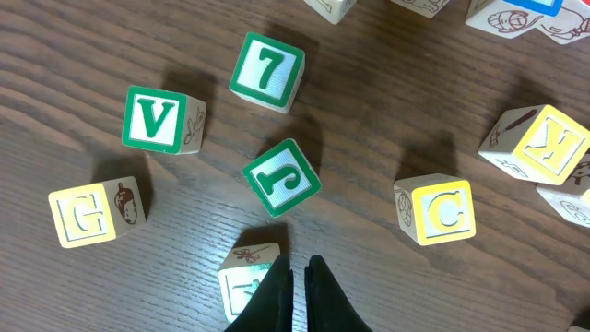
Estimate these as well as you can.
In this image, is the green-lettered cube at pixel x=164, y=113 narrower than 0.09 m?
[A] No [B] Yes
[B]
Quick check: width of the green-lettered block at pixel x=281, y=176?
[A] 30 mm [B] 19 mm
[A]
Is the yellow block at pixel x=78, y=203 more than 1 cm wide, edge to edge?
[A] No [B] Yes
[B]
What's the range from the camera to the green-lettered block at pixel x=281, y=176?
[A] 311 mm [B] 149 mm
[B]
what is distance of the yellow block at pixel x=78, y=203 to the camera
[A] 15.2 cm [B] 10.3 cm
[A]
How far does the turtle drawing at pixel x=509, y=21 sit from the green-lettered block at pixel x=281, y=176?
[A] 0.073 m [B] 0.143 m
[B]
